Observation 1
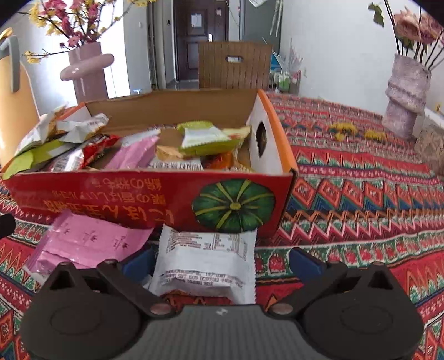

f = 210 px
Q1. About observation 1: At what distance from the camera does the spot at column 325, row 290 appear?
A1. 0.064 metres

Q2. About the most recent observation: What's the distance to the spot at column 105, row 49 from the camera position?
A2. 1.803 metres

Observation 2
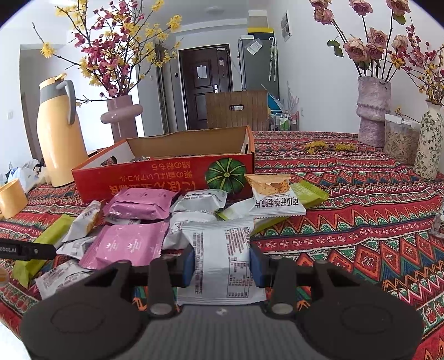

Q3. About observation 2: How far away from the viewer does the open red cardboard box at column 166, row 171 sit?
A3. 0.288 metres

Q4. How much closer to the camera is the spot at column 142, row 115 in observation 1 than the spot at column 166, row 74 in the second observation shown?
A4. 3.064 metres

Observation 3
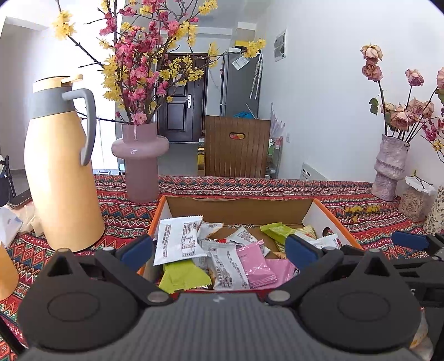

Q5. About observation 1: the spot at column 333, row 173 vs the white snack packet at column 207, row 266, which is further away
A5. the spot at column 333, row 173

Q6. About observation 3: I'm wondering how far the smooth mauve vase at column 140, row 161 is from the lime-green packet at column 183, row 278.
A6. 0.349 metres

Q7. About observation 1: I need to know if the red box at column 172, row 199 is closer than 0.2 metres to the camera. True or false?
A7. true

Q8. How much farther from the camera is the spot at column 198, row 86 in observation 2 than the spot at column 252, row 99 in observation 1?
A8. 3.992 metres

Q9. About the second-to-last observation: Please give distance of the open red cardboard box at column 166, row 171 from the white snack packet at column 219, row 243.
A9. 0.188 metres

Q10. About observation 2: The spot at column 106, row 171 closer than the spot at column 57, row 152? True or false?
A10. true

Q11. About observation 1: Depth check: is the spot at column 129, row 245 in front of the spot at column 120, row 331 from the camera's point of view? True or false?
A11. false

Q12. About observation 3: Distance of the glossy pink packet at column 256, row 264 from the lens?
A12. 0.275 metres

